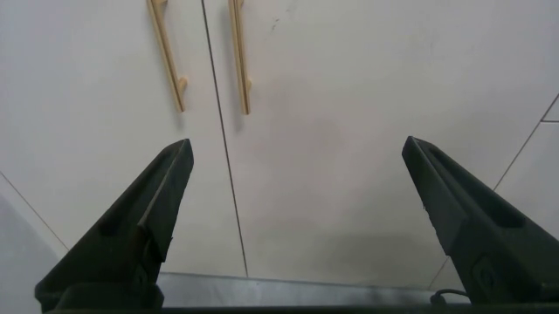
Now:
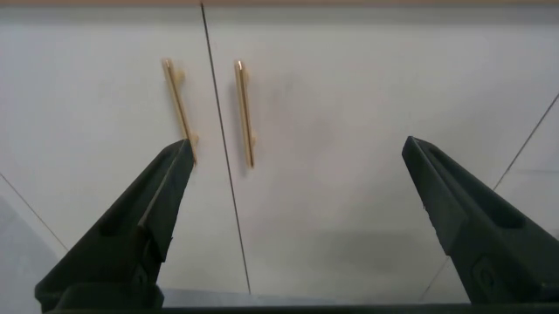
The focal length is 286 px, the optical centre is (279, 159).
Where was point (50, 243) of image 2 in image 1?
[46, 243]
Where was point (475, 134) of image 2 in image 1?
[482, 124]
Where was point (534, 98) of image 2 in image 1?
[544, 85]
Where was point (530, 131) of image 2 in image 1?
[540, 120]
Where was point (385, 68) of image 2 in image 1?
[388, 53]
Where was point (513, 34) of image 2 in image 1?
[522, 15]
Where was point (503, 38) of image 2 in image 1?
[512, 19]
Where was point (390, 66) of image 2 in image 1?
[393, 51]
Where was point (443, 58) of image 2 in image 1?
[448, 41]
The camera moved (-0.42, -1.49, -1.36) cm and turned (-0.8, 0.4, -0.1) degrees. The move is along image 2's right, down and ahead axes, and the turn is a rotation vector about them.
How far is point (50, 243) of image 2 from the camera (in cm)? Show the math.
Match in image 1: (46, 243)
Lens distortion: small
Corrected for the turn = (46, 243) rotated by (0.8, -0.4, 0.1) degrees = (43, 239)
Parallax in x = 43 − 50 = -7 px, too small to triangulate
Estimated depth ≈ 63.2 cm
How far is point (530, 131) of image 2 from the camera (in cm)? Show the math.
Match in image 1: (540, 120)
Lens distortion: small
Corrected for the turn = (540, 120) rotated by (0.8, -0.4, 0.1) degrees = (537, 117)
Parallax in y = 117 − 131 = -14 px
Pixels from centre = 117 − 159 = -42 px
Depth = (focal length × move down − pixels from centre × move ahead) ÷ parallax = (286 × (-1.49) − (-42) × (-1.36)) ÷ (-14) = (-426.14 − 57.12) ÷ (-14) = -483.26 ÷ (-14) = 34.5 cm
